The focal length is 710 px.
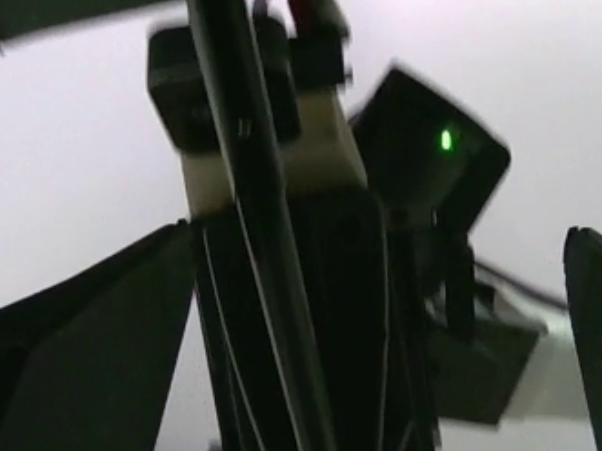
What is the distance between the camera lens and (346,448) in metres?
0.20

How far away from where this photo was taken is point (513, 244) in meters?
0.76

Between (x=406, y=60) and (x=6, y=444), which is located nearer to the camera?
(x=6, y=444)

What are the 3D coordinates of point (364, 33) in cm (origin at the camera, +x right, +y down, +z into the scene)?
(6.9, -20.9, 76.0)

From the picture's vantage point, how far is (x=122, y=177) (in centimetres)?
84.5

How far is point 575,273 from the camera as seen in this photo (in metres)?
0.14

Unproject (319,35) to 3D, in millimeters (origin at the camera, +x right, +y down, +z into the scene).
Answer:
(6, -60, 221)

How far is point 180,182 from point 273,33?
0.63 m

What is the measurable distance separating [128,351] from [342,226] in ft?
0.34

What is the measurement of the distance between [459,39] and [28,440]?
0.71 meters

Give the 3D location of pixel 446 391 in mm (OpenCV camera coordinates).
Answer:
(65, 74, 319)

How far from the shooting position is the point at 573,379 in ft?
1.18

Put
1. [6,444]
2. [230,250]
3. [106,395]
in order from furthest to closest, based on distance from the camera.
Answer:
[230,250]
[106,395]
[6,444]

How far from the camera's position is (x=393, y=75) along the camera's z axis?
0.985ft

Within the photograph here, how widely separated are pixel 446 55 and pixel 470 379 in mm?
497

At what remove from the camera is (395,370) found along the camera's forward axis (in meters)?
0.22

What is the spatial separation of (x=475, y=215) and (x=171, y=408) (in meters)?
0.61

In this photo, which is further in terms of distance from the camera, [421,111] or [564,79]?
[564,79]

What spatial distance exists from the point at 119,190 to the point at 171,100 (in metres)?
0.65

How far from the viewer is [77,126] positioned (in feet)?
2.78

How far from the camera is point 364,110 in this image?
0.30 m

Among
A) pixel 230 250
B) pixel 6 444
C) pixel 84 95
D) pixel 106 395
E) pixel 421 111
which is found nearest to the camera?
pixel 6 444

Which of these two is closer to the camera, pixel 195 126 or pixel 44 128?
pixel 195 126
